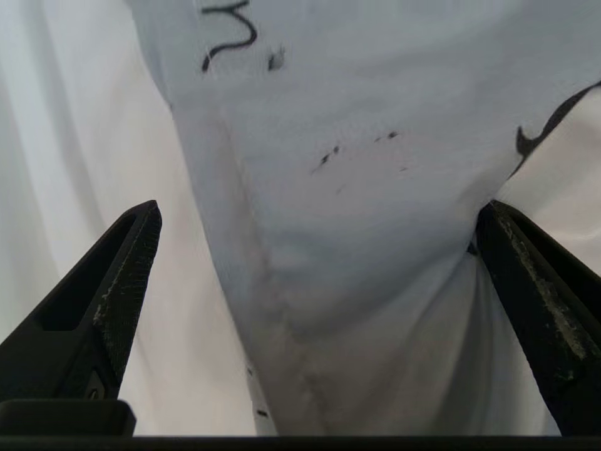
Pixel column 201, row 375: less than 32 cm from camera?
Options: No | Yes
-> Yes
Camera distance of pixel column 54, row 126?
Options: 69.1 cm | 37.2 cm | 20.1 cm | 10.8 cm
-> 20.1 cm
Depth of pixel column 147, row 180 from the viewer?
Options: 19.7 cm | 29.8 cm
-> 19.7 cm
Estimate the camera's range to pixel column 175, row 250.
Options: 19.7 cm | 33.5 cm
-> 19.7 cm
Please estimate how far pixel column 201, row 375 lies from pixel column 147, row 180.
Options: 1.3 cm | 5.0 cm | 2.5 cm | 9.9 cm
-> 9.9 cm
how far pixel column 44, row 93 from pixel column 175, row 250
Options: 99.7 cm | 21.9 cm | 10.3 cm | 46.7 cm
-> 10.3 cm
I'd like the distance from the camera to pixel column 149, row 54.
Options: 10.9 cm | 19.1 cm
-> 19.1 cm
